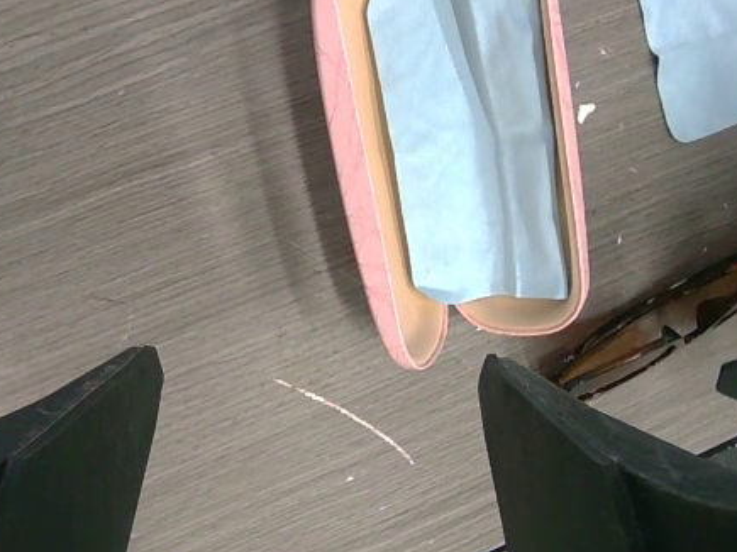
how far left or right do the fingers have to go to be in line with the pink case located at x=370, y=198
Right by 1.6cm
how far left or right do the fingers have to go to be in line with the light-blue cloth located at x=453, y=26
Right by 5.1cm
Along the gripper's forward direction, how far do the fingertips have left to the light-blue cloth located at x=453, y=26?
Approx. 16.5cm
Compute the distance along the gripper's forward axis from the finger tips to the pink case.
Approx. 8.7cm
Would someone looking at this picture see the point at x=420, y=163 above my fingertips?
Yes
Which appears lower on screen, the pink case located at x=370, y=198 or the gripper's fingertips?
The gripper's fingertips
